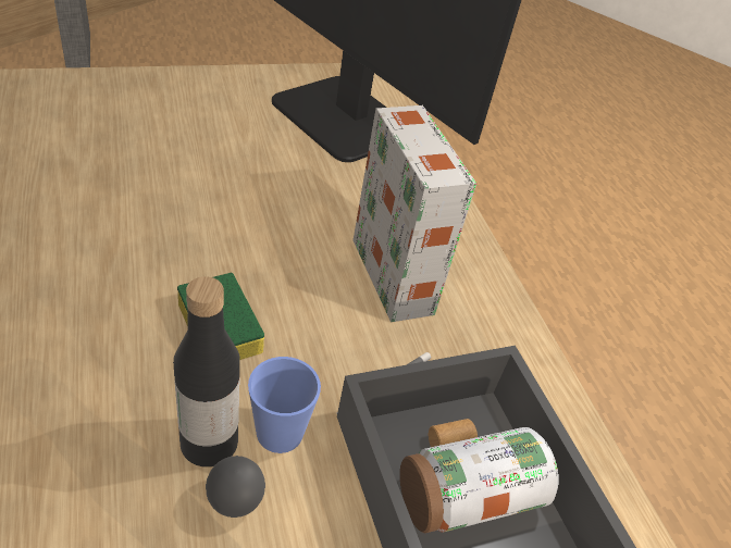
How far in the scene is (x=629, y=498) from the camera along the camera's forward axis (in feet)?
2.473

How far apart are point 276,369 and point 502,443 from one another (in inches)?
9.28

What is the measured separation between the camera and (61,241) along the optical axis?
2.956ft

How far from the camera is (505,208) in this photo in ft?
7.979

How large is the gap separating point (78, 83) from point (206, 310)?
0.789 metres

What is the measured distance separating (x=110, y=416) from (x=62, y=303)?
7.04 inches

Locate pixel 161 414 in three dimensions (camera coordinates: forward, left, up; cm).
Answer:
(74.1, 21.9, -15.1)

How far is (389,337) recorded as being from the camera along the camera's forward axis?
0.866 meters

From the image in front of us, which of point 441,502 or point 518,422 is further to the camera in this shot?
point 518,422

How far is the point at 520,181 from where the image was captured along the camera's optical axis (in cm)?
256.1

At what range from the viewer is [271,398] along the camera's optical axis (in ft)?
2.432

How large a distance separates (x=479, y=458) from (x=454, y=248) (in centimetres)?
25.5

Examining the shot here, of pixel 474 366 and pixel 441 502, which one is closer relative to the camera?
pixel 441 502

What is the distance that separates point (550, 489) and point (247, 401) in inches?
12.92

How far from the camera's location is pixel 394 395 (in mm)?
757

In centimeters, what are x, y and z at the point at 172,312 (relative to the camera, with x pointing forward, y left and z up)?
(84.4, 23.6, -4.7)

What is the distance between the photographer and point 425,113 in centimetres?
84.0

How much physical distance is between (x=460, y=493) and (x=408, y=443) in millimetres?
121

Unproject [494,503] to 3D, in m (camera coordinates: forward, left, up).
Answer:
(0.659, -0.120, -0.215)

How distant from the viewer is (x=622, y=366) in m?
1.985
